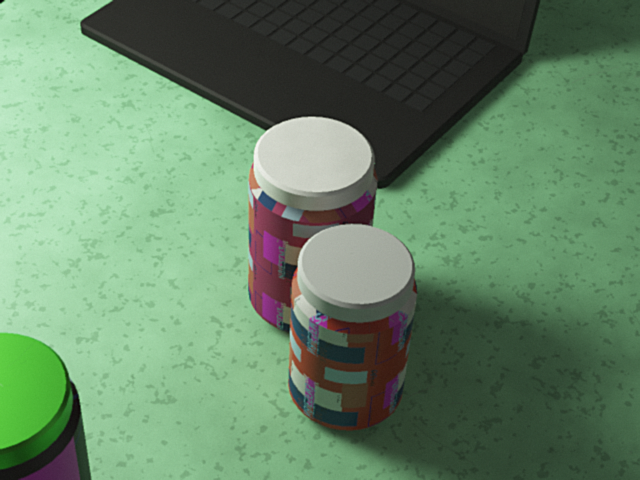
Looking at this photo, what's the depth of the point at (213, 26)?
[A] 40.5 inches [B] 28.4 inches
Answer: A
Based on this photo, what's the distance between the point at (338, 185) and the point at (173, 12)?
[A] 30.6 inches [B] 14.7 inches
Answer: B
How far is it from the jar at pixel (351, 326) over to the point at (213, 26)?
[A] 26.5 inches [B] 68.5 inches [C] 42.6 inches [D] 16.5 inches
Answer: D
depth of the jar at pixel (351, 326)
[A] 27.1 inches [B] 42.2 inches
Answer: A
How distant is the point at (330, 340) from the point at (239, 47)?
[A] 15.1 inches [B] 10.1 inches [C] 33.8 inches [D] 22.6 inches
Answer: A
